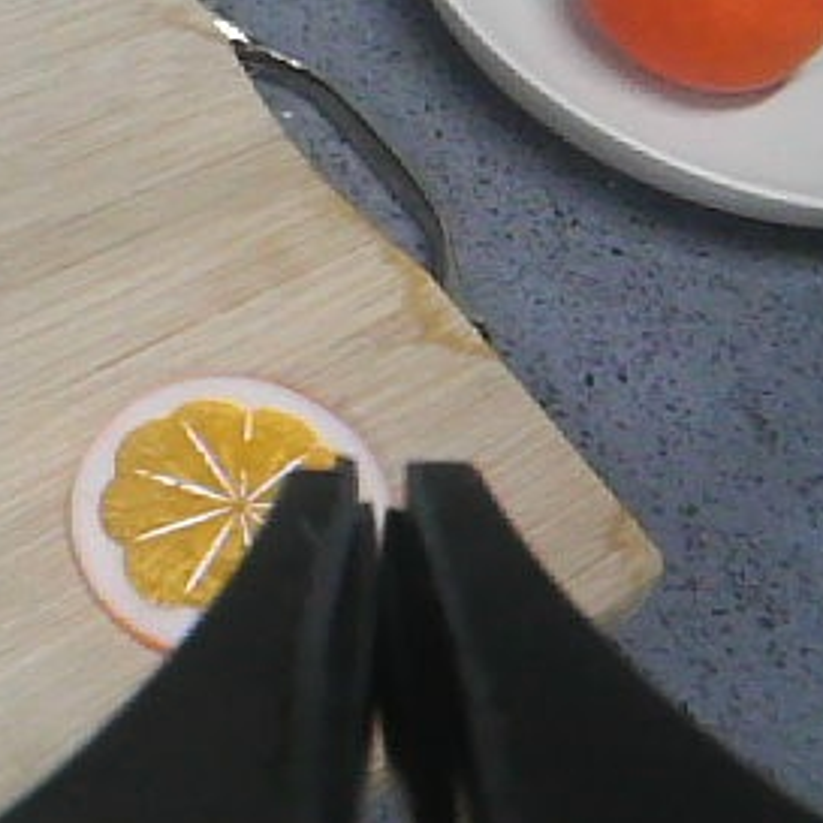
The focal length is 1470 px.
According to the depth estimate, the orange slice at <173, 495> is twenty-seven centimetres from the camera.
